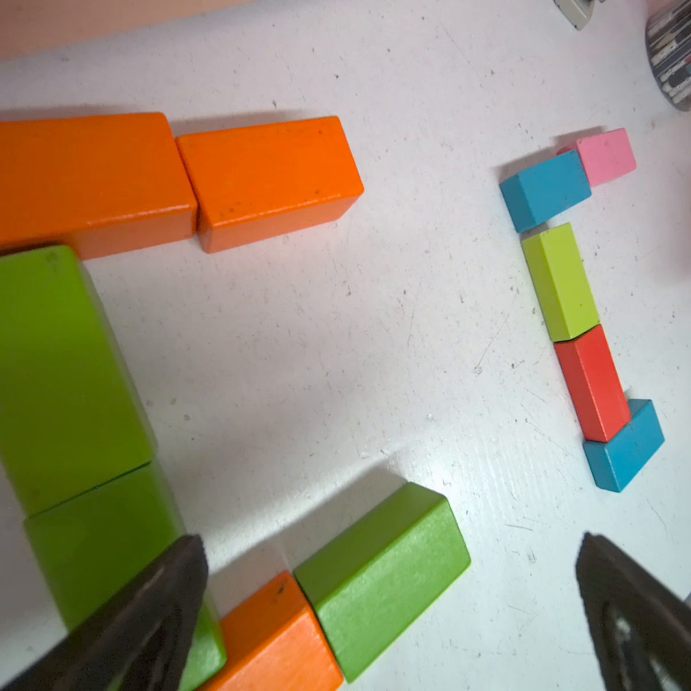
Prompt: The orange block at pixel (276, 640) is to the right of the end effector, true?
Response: No

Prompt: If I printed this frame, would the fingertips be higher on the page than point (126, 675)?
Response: Yes.

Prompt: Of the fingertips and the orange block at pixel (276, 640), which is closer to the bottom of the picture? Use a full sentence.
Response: The orange block at pixel (276, 640) is closer to the bottom edge than the fingertips.

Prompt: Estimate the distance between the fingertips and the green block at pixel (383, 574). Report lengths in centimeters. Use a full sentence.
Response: Right now, the green block at pixel (383, 574) is 4.8 cm from the gripper tips.

